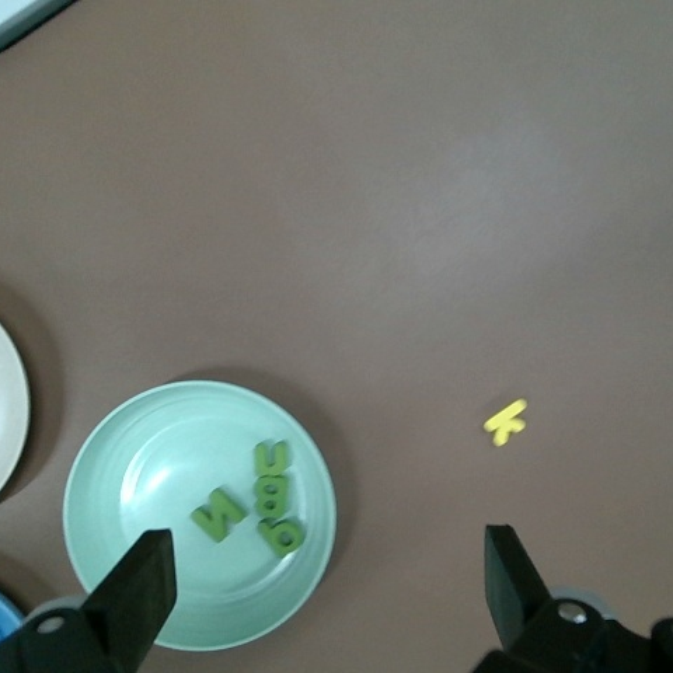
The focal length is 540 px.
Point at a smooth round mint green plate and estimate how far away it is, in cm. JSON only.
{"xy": [182, 440], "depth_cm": 41.5}
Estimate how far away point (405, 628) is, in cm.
42.2
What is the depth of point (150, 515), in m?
0.41
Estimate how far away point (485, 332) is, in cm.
41.9
